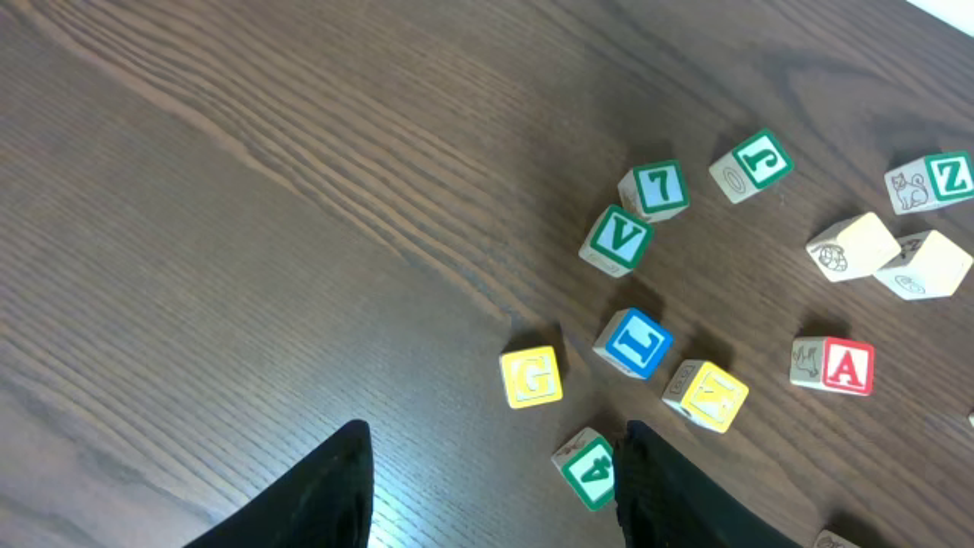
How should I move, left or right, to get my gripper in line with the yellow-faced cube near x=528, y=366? Right
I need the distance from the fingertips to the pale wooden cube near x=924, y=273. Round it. 33 cm
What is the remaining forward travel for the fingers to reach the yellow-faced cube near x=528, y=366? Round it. 15 cm
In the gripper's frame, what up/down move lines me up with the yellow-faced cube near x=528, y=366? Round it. Down by 10 cm
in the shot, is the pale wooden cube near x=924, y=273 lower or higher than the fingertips Higher
